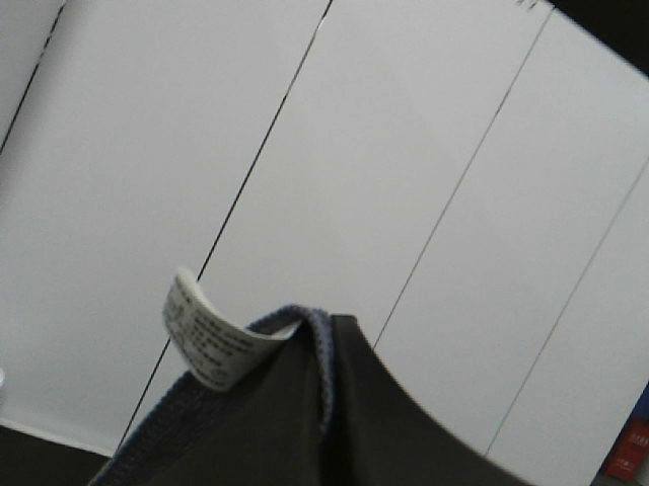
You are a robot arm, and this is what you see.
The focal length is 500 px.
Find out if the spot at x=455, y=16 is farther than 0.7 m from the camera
Yes
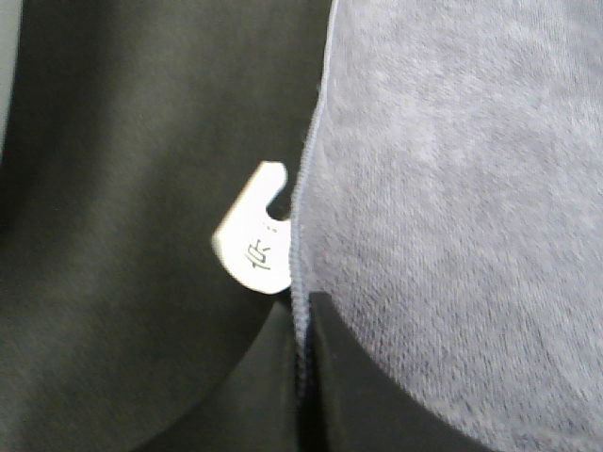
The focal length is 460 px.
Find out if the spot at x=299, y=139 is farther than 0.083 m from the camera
Yes
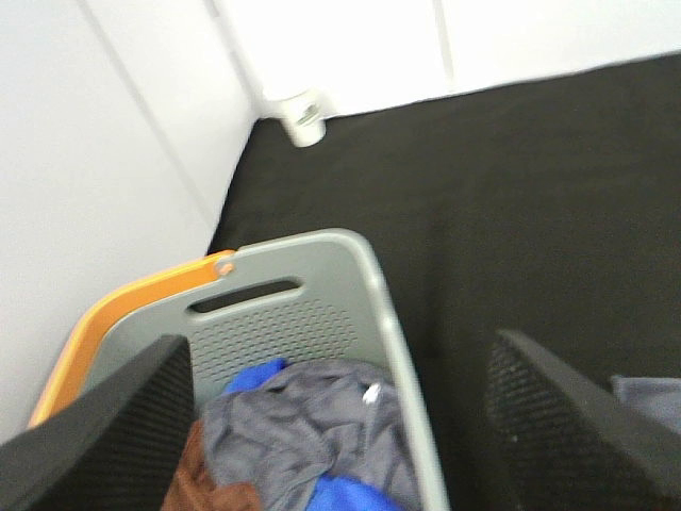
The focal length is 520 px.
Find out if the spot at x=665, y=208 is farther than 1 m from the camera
No
